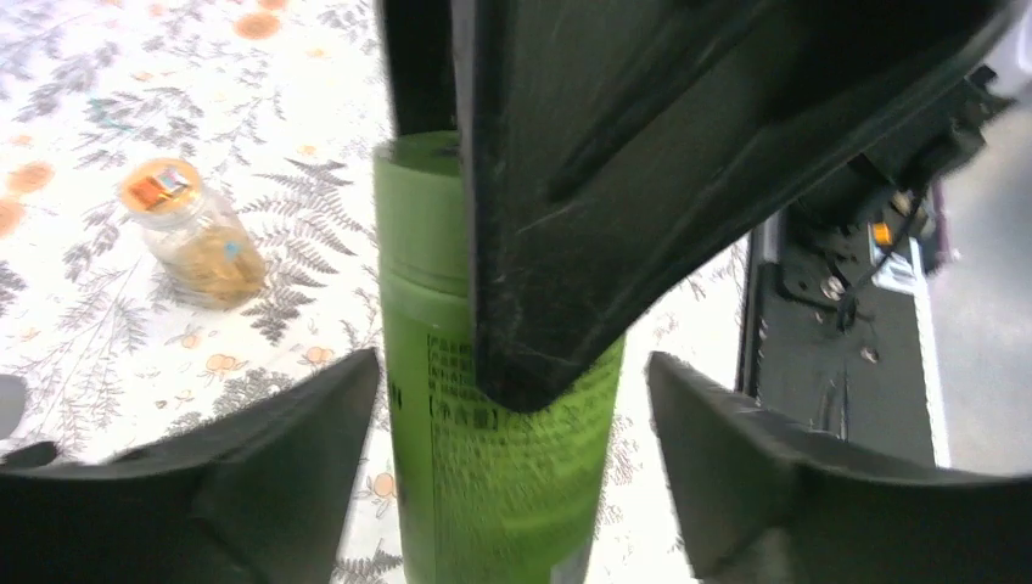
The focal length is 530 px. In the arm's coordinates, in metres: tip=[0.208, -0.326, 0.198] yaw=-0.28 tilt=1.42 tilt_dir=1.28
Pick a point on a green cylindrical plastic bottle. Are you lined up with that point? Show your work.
Green cylindrical plastic bottle: pixel (499, 467)
Spot straight below the gripper: (488, 492)
Error right in the picture ≈ -0.004 m
Error up in the picture ≈ -0.039 m, after correcting for the viewing angle (in raw pixels, the point is above the landing spot)
Picture right, in the arm's axes = (cos(yaw), sin(yaw)) = (cos(-0.28), sin(-0.28)) = (0.961, -0.276)
Picture up, in the arm's axes = (-sin(yaw), cos(yaw)) = (0.276, 0.961)
Move = error right · picture right + error up · picture up = -0.004 · (0.961, -0.276) + (-0.039) · (0.276, 0.961) = (-0.015, -0.036) m
Target = tip + move = (0.208, -0.326) + (-0.015, -0.036) = (0.193, -0.362) m
Distance to move = √((-0.015)² + (-0.036)²) = 0.039 m
Lined up (within 0.02 m)? 0.039 ≥ 0.02, so no
